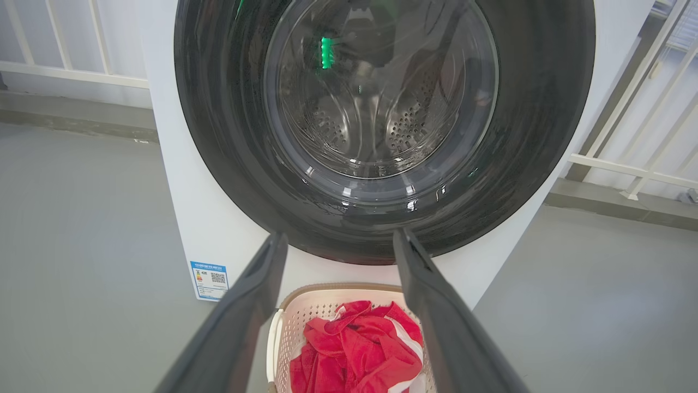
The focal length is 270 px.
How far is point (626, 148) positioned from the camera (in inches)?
44.13

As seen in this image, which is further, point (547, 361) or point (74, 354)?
point (547, 361)

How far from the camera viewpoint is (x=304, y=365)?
1.436 feet

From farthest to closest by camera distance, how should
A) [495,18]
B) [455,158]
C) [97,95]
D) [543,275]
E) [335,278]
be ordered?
1. [97,95]
2. [543,275]
3. [335,278]
4. [455,158]
5. [495,18]

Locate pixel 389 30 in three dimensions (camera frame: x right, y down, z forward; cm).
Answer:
(4.6, -17.7, 29.2)

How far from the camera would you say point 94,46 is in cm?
89.8

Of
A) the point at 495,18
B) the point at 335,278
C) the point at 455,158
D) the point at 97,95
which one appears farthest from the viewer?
the point at 97,95

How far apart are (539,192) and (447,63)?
24.0 centimetres

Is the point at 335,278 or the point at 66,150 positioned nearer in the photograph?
the point at 335,278

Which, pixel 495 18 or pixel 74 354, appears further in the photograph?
pixel 74 354

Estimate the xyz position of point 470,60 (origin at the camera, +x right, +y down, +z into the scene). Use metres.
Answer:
(0.140, -0.147, 0.298)

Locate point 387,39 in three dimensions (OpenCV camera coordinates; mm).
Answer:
(45, -170, 298)

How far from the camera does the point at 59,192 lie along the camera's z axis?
66.7cm

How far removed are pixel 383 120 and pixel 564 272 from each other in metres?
0.804

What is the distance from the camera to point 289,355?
443 millimetres

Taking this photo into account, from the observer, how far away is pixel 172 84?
30.0cm

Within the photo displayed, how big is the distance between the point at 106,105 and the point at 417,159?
1.226 metres

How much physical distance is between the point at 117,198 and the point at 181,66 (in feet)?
2.069

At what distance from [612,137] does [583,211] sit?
34.9cm

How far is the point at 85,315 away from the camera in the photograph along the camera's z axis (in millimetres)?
464

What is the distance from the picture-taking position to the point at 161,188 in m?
0.757

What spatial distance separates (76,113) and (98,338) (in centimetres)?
87.7

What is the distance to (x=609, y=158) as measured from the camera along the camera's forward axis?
116.6 centimetres
